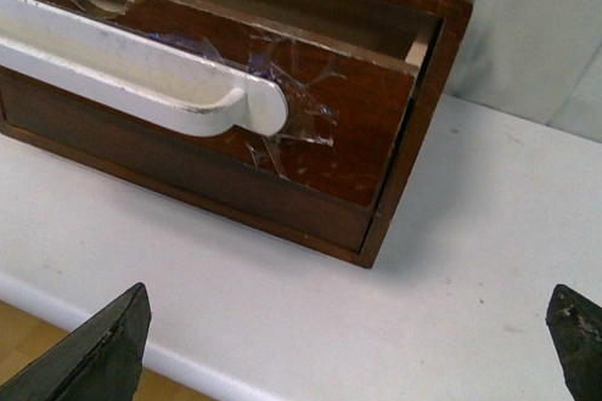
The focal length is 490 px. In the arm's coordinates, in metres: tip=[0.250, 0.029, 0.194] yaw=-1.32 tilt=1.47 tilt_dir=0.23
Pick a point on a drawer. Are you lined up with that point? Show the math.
Drawer: at (337, 97)
Going straight down, the gripper lands: below the picture
Gap right in the picture ≈ 0.012 m
Gap up in the picture ≈ 0.134 m
Picture right, in the arm's axes = (cos(yaw), sin(yaw)) = (cos(-1.32), sin(-1.32)) = (0.248, -0.969)
Picture up, in the arm's axes = (-sin(yaw), cos(yaw)) = (0.969, 0.248)
Move = gap right × picture right + gap up × picture up = 0.012 × (0.248, -0.969) + 0.134 × (0.969, 0.248) = (0.133, 0.022) m
Goal = tip + move = (0.250, 0.029) + (0.133, 0.022) = (0.383, 0.051) m
Distance to move = √(0.133² + 0.022²) = 0.135 m
Lined up (within 0.02 m)? 0.135 ≥ 0.02, so no
